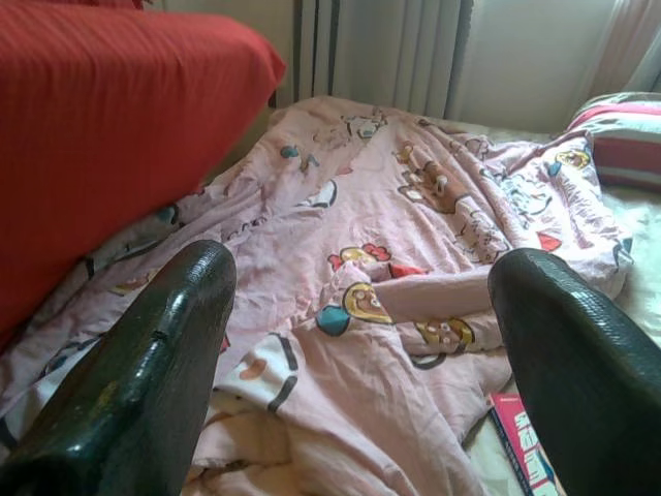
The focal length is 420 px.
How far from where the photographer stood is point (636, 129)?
1034 mm

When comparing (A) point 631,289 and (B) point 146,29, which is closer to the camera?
(B) point 146,29

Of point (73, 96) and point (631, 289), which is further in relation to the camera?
point (631, 289)

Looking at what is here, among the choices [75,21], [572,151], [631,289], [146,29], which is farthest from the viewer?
[572,151]

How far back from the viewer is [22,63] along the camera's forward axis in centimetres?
28.4

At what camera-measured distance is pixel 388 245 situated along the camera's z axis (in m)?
0.780

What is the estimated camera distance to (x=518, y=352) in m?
0.088

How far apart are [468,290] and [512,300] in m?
0.514

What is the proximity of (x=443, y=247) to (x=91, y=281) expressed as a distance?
2.005ft

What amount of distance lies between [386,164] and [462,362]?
2.152 ft

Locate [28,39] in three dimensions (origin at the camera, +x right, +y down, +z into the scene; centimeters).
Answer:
(-21.3, -14.8, 29.0)

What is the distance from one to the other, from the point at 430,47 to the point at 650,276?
102.8 centimetres

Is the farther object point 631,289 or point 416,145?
point 416,145

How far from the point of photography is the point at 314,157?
1.071m

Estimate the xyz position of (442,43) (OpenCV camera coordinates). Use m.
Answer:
(0.385, -0.710, 1.419)

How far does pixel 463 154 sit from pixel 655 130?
46.0cm

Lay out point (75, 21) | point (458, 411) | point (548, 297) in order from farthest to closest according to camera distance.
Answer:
point (458, 411) > point (75, 21) > point (548, 297)

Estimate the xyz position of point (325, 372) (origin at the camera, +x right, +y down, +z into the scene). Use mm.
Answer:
(-6, 138, 465)

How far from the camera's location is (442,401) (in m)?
0.487

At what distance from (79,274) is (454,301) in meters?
0.580

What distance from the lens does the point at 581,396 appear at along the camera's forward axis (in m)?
0.067

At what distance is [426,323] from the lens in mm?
572

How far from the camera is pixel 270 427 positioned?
1.343 ft
